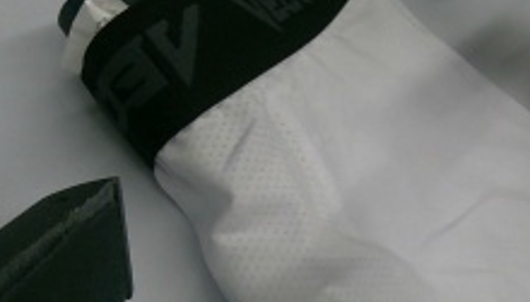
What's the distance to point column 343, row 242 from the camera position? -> Seen from the camera, point column 343, row 242 lies at a depth of 17.6 cm.
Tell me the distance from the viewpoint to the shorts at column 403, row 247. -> The image puts the shorts at column 403, row 247 at a depth of 18.6 cm.
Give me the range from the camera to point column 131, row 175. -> Point column 131, row 175 has a depth from the camera of 17.4 cm.
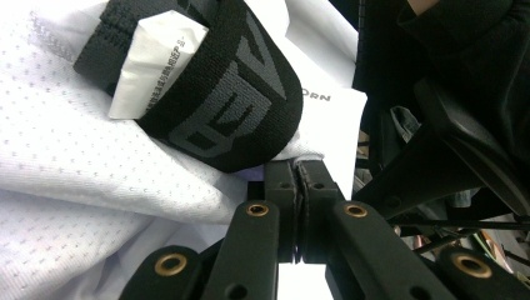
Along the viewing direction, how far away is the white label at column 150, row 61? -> The white label at column 150, row 61 is at a depth of 6.7 cm.
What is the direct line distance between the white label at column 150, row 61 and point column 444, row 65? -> distance from the white label at column 150, row 61 to point column 444, row 65 is roughly 30.0 cm
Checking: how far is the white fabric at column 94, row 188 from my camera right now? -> The distance from the camera to the white fabric at column 94, row 188 is 6.8 cm.
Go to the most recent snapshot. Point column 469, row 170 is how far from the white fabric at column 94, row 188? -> The direct distance between the white fabric at column 94, row 188 and point column 469, row 170 works out to 35.4 cm.
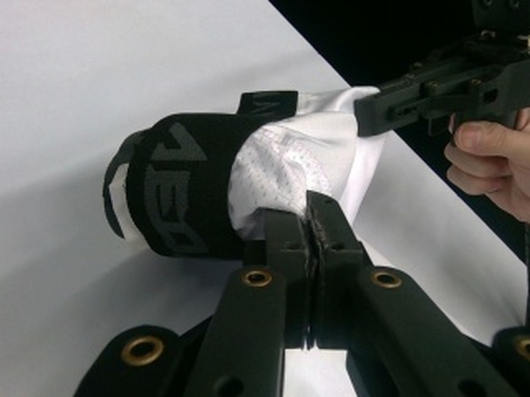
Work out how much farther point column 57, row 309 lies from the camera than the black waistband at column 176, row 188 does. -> Taking the black waistband at column 176, row 188 as the reference, point column 57, row 309 is farther away by 5.1 cm.
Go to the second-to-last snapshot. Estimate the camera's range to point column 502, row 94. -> Point column 502, row 94 sits 25.3 cm from the camera.
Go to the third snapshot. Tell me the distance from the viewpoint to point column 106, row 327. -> From where the picture was taken, point column 106, row 327 is about 16.8 cm away.
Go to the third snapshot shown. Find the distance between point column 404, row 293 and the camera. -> Point column 404, row 293 lies at roughly 6.8 cm from the camera.
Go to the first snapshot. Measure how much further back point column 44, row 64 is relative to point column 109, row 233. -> The additional distance from the camera to point column 44, row 64, beyond point column 109, row 233, is 10.7 cm.
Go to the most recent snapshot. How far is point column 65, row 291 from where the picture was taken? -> The estimated depth of point column 65, row 291 from the camera is 16.6 cm.
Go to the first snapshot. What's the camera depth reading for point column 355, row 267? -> Along the camera's viewing axis, point column 355, row 267 is 17.4 cm out.
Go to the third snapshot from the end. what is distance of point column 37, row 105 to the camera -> The z-distance from the camera to point column 37, row 105 is 18.2 cm.
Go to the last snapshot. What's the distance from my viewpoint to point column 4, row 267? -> Point column 4, row 267 is at a depth of 15.9 cm.
